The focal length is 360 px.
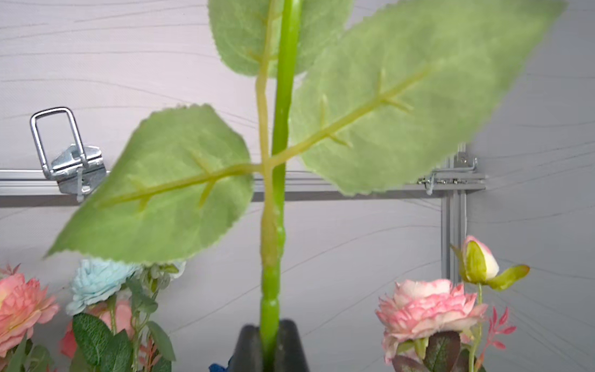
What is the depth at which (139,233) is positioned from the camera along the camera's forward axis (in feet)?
0.251

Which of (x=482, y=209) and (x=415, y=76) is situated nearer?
(x=415, y=76)

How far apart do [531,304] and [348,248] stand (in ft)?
0.972

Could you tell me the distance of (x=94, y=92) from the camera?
46.6 cm

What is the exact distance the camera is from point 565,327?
0.604 metres

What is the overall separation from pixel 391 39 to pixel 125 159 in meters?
0.063

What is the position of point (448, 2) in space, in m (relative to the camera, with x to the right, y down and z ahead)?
(0.030, -0.035, 0.072)

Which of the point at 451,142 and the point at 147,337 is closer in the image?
the point at 451,142

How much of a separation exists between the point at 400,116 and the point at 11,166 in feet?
1.704

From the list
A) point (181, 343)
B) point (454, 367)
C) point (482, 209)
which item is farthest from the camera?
point (482, 209)

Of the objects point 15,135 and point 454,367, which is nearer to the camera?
point 454,367

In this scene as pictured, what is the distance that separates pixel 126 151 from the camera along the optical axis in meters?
0.078

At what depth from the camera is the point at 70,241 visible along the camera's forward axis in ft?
0.239

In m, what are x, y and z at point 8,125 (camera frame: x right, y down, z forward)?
(-0.370, -0.072, 0.422)

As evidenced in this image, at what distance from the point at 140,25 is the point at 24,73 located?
164mm

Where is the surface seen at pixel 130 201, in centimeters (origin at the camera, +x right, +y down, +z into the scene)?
(-3.6, 0.3, 7.6)

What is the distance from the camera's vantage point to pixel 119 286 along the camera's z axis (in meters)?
0.345

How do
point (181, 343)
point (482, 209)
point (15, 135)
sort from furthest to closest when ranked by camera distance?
1. point (482, 209)
2. point (181, 343)
3. point (15, 135)

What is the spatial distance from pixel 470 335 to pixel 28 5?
0.587 m

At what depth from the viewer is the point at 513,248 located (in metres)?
0.664

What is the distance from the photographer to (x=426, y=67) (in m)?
0.075

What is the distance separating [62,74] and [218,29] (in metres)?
0.481

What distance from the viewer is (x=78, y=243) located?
0.073 meters
